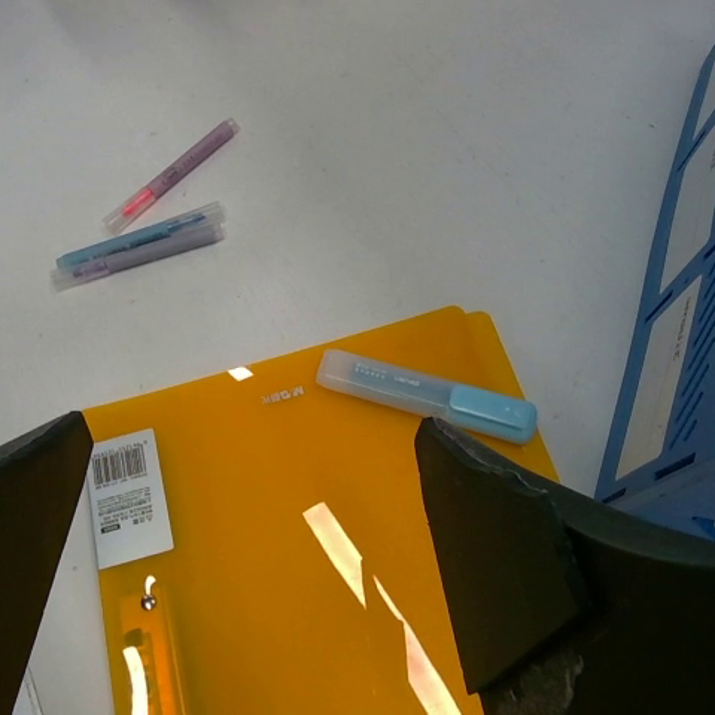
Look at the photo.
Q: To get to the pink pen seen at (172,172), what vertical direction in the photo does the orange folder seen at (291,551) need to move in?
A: Up
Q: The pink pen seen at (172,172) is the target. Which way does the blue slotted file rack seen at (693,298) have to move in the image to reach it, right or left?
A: Left
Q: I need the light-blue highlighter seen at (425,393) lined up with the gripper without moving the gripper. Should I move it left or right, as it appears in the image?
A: Left
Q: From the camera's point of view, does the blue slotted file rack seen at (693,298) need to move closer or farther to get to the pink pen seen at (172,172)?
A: Farther
